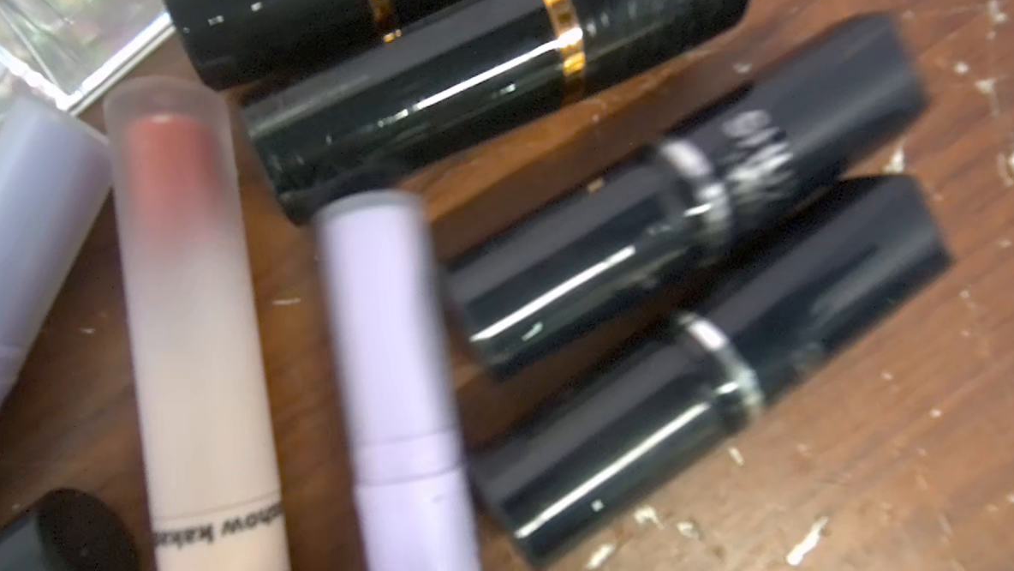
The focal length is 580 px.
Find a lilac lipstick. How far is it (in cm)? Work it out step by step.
Location: (402, 381)
Endpoints: (355, 501), (467, 483)
Span in pixels = √((467 − 355)² + (501 − 483)²) = 113 px
Physical span ≈ 1.7 cm
Distance = focal length × physical span / span in pixels = 580 × 1.7 / 113 = 8.7 cm
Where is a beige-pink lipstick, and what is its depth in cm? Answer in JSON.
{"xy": [203, 399], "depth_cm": 8.7}
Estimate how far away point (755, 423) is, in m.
0.101
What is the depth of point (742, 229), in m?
0.088
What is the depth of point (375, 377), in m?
0.085
